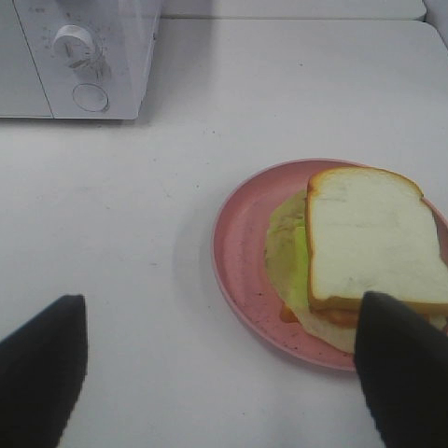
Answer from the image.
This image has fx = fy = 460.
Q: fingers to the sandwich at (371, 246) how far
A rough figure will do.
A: 11in
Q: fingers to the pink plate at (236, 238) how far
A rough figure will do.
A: 12in
